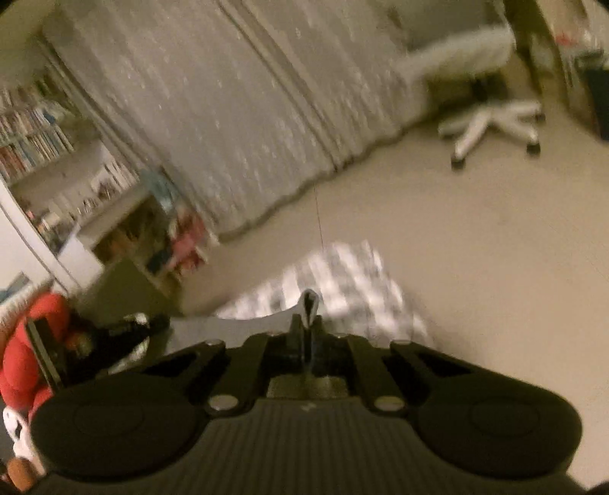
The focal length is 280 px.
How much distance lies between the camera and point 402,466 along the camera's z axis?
0.037m

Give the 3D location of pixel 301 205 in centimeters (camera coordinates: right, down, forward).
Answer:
(-2.5, -26.9, 161.4)

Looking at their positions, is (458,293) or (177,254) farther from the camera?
(177,254)

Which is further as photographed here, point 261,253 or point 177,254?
point 177,254

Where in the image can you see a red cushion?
[27,361]

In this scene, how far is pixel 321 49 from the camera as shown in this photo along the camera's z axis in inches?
50.42

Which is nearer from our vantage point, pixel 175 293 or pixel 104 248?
pixel 104 248

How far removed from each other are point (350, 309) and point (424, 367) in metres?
0.164

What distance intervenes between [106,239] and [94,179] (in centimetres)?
55.1

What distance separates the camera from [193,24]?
115.2 cm

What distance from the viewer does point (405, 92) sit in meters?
1.383

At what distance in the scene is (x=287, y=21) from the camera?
1183 millimetres

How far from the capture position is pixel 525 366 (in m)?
0.386

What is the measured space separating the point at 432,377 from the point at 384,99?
1.685m

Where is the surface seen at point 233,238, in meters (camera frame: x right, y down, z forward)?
(-0.495, -0.093, 1.883)

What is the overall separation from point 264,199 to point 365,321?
5.348 ft

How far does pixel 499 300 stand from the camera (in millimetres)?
525

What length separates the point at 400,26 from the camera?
3.051 ft
